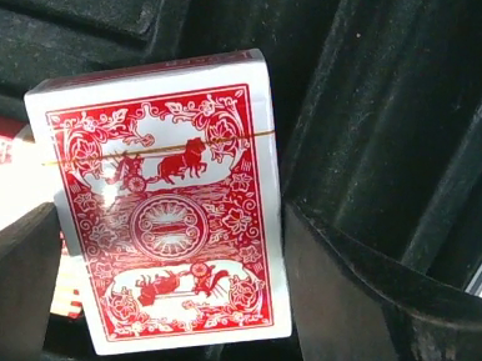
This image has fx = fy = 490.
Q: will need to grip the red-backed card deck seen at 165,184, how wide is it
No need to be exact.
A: approximately 63mm
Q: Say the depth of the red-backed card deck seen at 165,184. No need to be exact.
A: approximately 137mm
